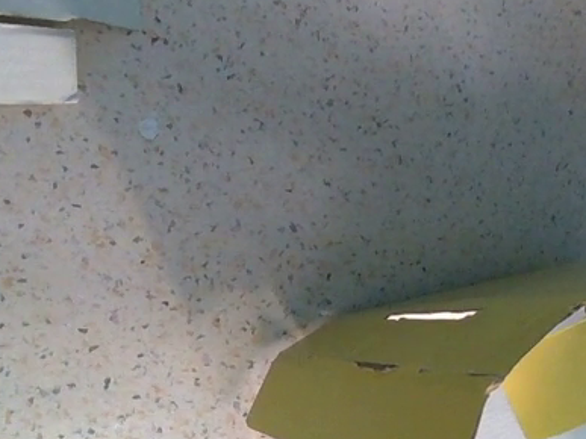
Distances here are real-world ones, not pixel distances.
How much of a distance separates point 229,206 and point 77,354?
0.079 meters

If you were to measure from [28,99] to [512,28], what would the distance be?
25.5 centimetres

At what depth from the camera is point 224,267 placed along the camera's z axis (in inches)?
9.46

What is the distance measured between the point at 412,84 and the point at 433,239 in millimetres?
79

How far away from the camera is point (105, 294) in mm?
216

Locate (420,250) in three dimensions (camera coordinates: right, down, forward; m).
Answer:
(0.065, 0.016, 0.297)

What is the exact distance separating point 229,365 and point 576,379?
14.0cm

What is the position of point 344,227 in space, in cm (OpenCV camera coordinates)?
(2.4, 0.4, 27.1)

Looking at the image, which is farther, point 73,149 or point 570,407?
point 73,149

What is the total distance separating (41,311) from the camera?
20.5cm

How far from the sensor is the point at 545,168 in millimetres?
350

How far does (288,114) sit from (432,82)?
0.288ft

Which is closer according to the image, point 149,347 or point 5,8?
point 5,8

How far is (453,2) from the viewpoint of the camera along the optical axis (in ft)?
0.996

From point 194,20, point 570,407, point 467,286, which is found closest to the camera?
point 570,407

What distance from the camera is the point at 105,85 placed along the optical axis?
0.705 feet

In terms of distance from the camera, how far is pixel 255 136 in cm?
24.6

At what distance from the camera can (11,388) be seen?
200mm

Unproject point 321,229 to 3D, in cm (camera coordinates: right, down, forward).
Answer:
(1.3, 0.5, 26.4)

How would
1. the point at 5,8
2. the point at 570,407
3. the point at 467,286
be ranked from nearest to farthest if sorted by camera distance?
the point at 570,407
the point at 5,8
the point at 467,286

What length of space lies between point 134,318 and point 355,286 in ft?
0.339

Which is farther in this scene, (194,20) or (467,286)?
(467,286)

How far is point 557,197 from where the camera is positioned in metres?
0.358
